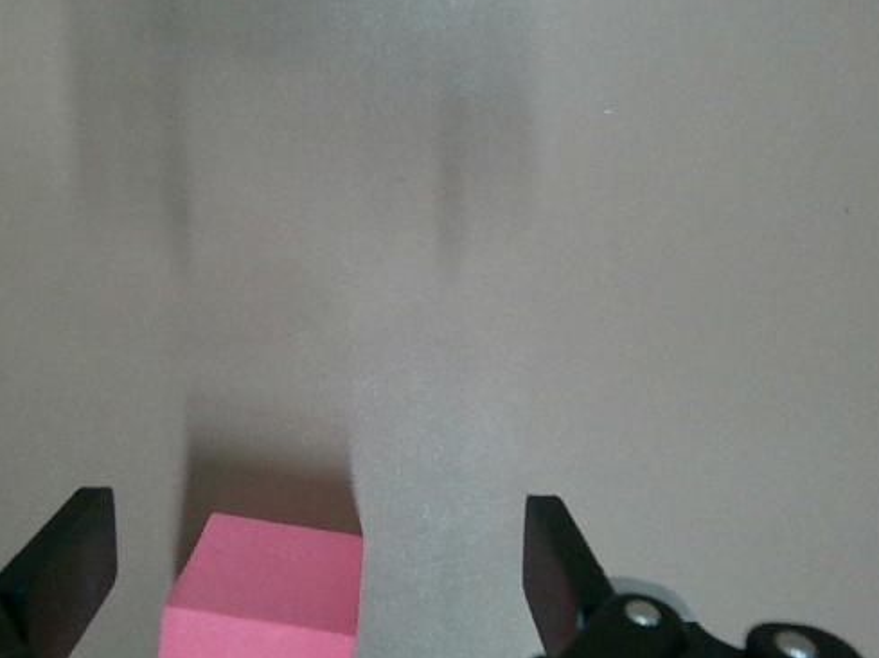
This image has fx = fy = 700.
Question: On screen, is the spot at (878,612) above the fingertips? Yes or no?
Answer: no

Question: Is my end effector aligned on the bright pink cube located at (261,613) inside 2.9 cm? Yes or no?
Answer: no

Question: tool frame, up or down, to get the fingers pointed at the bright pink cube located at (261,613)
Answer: down

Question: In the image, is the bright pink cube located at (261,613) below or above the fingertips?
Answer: below

